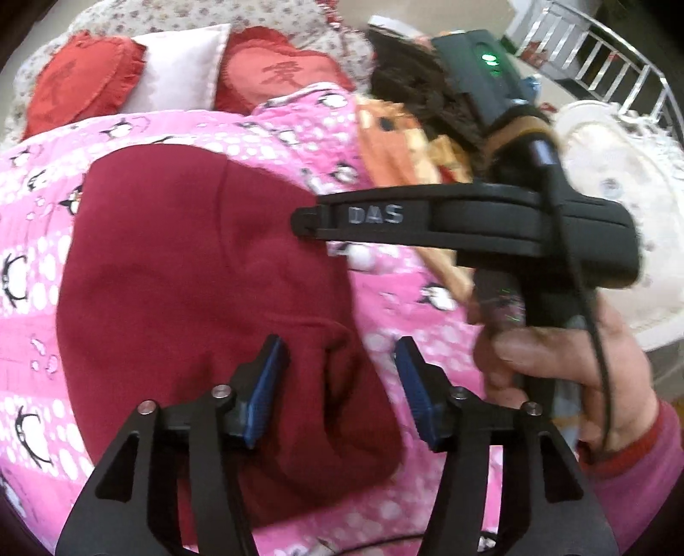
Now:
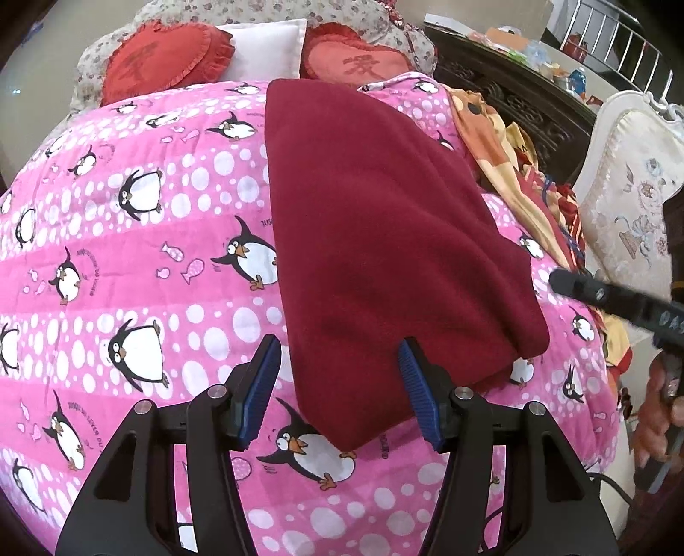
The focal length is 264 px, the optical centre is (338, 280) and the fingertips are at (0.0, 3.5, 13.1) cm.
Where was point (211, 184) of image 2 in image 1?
[57, 273]
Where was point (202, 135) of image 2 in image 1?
[54, 211]
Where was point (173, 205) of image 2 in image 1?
[34, 296]
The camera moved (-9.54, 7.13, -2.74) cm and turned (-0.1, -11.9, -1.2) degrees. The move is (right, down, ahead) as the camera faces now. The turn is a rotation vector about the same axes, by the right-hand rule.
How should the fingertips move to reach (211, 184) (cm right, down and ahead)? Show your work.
Match in image 1: (57, 273)
Lens distortion: too large to triangulate
Estimated depth ≈ 19.4 cm
Right of the camera ≈ -10.7 cm
Down from the camera ≈ -8.1 cm
From the fingertips = (right, down, depth) − fingertips = (-10.7, -8.1, 19.4) − (0.0, 3.5, 13.1) = (-10.7, -11.6, 6.3) cm
Is that point where the fingertips would close? no
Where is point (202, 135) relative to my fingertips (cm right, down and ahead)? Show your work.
Match in image 1: (54, 211)
Lens distortion: large, but it has little effect on this depth
Corrected for the turn = (54, 211) rotated by (0.1, 11.9, 1.2) degrees = (153, 218)
Disparity in y = 218 − 135 = 83 px
Pixels from centre = 218 − 280 = -62 px
Depth = (focal length × move down − pixels from centre × move ahead) ÷ disparity = (264 × 7.13 − (-62) × (-2.74)) ÷ 83 = (1882.32 − 169.88) ÷ 83 = 1712.44 ÷ 83 = 20.6 cm
Right of the camera ≈ -13.4 cm
Down from the camera ≈ -14.3 cm
From the fingertips = (right, down, depth) − fingertips = (-13.4, -14.3, 20.6) − (0.0, 3.5, 13.1) = (-13.4, -17.8, 7.5) cm
Is that point where the fingertips would close? no
